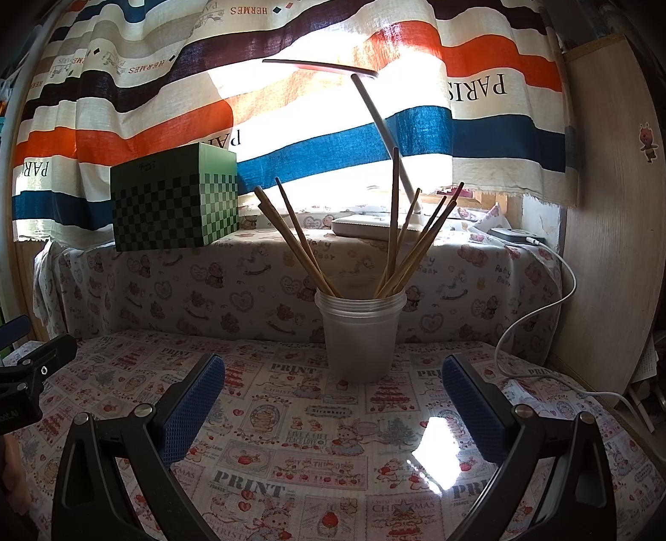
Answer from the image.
Is the camera more than 10 centimetres away from the spot at [375, 431]? Return a boolean.
=> True
Any idea how far the spot at [195, 333] is from the spot at [140, 383]? A rough figure will do. Say it as you would aloud.
=> Fourteen centimetres.
Camera-to-spot at [195, 333] range? A rough figure will do. Say it as you would aloud.
=> Thirty-six centimetres.
Distance, the spot at [333, 113] to the spot at [375, 431]? A rough figure will do. Say it as you would aloud.
=> Forty-three centimetres.
At what distance from the camera does the spot at [333, 113] appear? A rough figure will do. Say it as you would aloud.
=> Thirty-seven centimetres.
distance camera the spot at [121, 372]
A rough figure will do. Say it as you would aloud.
=> Twenty-four centimetres.
What's the 3D distance the spot at [501, 384] to the spot at [121, 372]? A rough figure will do. Say it as you would aloud.
=> Forty-six centimetres.
